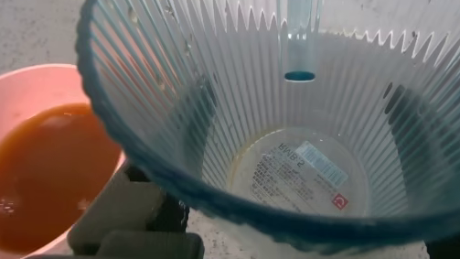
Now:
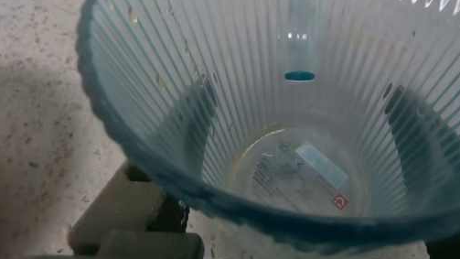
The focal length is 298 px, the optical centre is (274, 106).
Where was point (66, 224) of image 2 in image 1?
hidden
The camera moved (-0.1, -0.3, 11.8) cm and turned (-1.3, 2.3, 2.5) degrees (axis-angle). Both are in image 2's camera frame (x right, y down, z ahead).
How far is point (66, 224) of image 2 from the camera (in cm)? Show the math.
Match in image 1: hidden, so can't triangulate
Depth ≈ 14.4 cm
